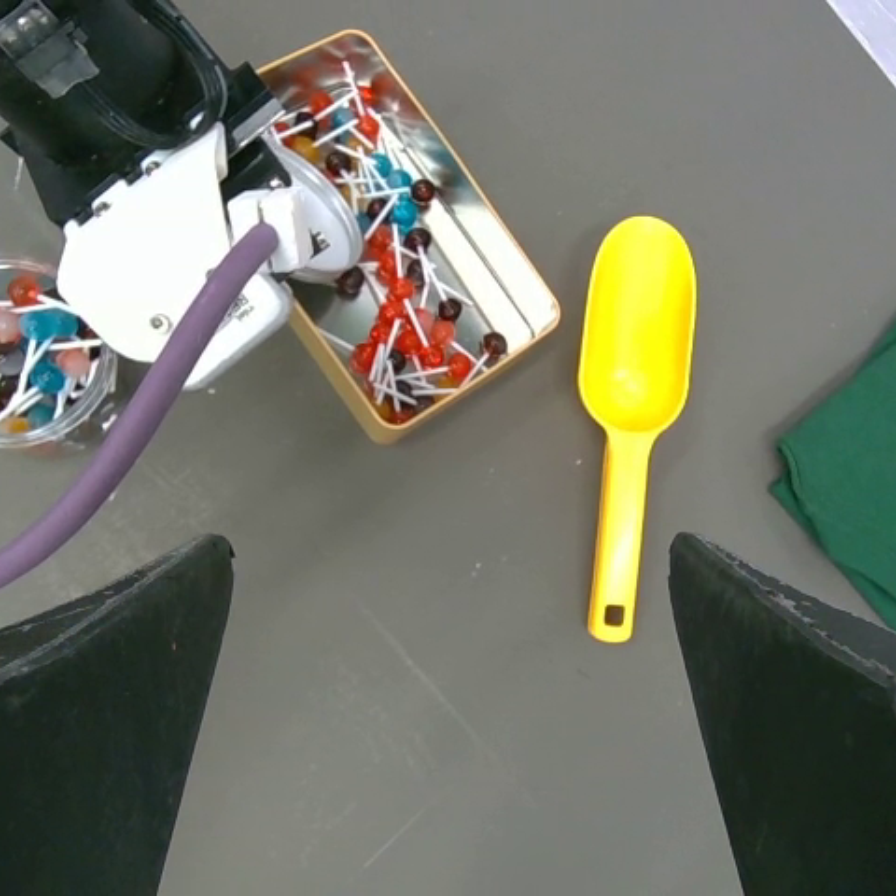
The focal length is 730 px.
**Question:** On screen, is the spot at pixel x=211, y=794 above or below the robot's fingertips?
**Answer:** below

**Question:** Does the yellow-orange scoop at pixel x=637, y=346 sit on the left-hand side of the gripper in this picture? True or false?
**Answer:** false

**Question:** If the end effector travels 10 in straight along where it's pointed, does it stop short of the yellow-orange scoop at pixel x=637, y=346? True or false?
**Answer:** false

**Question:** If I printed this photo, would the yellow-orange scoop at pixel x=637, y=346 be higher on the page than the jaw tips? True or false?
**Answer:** true

